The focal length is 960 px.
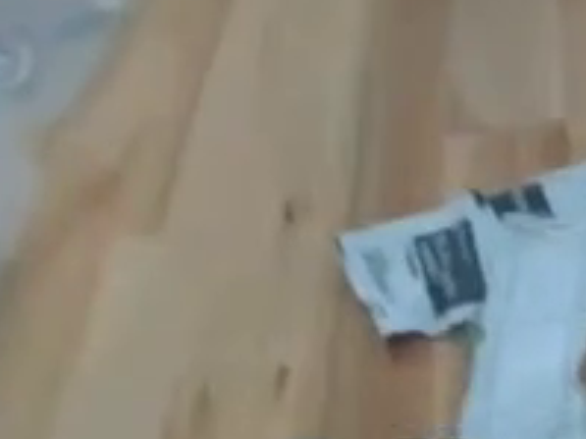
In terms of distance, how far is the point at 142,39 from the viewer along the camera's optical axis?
0.485 m

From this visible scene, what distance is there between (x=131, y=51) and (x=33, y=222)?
115 mm

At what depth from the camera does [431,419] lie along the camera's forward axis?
272 mm

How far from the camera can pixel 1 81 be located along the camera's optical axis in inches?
19.21

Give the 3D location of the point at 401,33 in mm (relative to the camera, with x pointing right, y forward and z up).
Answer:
(47, 417, 78)

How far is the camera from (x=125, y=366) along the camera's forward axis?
12.98 inches

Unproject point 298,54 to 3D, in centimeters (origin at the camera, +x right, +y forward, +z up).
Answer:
(0.3, 43.2, 7.2)

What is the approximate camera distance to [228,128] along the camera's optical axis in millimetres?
409

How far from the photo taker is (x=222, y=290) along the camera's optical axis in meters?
0.341

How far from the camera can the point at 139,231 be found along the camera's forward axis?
380 millimetres

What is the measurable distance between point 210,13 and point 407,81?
0.437 feet

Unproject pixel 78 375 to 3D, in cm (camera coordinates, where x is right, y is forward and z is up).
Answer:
(-7.5, 33.4, -5.5)

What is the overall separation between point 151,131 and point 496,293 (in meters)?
0.196

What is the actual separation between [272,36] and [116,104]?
0.078 meters

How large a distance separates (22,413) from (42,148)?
15.1 cm

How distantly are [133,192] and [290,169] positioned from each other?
68 millimetres

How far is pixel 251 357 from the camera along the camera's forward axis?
1.025 feet

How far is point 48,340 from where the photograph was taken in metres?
0.352
